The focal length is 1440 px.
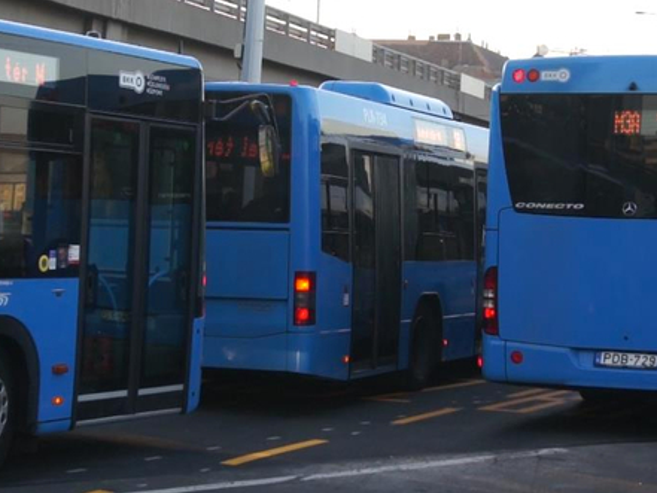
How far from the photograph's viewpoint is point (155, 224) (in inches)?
438

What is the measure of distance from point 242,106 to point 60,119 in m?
3.66

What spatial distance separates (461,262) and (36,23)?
516 inches

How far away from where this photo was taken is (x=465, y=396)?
15775 millimetres

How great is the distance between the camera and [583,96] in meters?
12.4

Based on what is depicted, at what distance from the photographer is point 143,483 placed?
31.9 feet

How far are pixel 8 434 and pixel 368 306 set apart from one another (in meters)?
5.52

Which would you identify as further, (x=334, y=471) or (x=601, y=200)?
(x=601, y=200)

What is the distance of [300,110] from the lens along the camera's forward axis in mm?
13477

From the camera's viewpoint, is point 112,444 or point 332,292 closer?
point 112,444

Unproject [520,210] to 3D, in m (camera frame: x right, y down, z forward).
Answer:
(1.68, -0.31, 12.53)

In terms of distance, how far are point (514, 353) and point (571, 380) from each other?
0.55 metres

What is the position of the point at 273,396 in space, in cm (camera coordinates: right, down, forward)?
(-59, 160, 1532)

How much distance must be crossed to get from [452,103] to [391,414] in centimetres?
3805

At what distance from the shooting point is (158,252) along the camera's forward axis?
11.2m

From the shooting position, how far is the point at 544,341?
12382 mm

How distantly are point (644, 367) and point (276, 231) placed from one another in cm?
362

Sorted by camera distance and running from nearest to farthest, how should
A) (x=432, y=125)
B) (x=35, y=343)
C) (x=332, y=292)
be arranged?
(x=35, y=343) < (x=332, y=292) < (x=432, y=125)

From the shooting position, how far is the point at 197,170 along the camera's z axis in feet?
37.7

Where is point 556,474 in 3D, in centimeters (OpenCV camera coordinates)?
(168, 168, 1055)

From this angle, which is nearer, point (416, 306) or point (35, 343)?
point (35, 343)

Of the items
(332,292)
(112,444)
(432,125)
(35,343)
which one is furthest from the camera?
(432,125)

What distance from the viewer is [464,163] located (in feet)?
57.8
